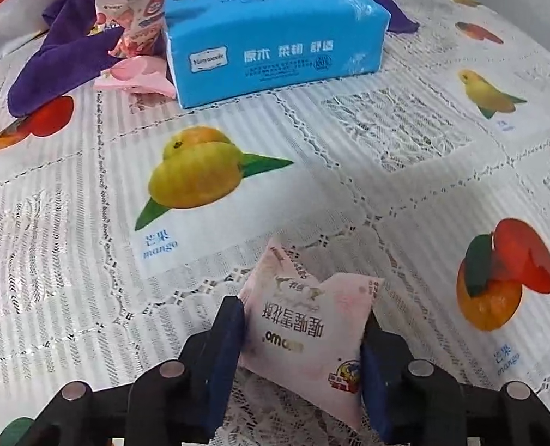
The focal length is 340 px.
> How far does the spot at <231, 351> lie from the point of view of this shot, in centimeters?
9.6 cm
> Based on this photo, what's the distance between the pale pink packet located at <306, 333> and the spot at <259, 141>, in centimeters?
12.7 cm
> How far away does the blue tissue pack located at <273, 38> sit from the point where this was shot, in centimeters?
19.0 cm
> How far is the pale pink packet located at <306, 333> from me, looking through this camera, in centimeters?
9.7 cm
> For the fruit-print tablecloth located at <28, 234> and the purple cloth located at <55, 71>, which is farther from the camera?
the purple cloth
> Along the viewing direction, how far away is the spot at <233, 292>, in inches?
5.5 in
